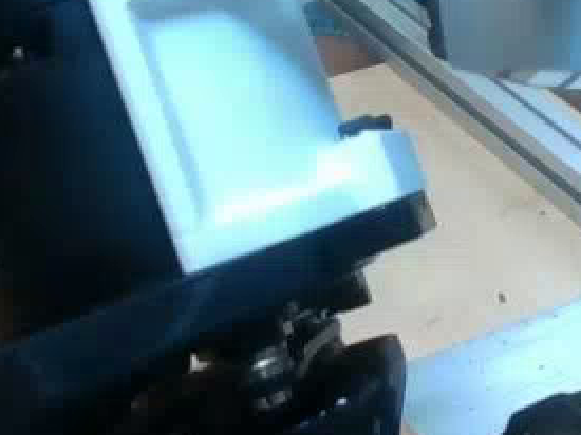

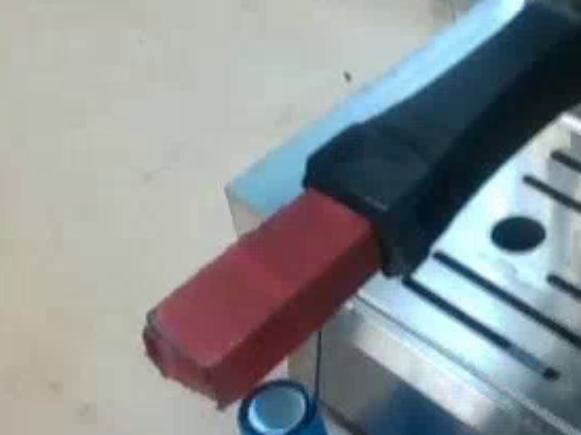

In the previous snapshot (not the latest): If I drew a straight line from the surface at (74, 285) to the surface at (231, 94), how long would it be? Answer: 1.4 inches
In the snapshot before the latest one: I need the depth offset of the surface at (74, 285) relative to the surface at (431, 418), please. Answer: -11.6 inches
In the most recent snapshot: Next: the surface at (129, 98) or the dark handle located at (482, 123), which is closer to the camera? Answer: The dark handle located at (482, 123)
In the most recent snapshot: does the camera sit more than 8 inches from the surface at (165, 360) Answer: Yep
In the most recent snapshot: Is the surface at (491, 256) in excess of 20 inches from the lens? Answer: Nope
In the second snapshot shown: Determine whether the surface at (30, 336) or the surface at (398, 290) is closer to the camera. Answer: The surface at (398, 290)
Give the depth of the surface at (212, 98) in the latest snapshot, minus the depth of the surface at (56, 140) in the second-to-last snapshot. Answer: 17.3 inches
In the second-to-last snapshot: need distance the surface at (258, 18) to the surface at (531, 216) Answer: 19.3 inches
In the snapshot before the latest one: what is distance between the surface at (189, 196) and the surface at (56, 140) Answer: 0.8 inches
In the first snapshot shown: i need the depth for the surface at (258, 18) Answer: 7.5 inches
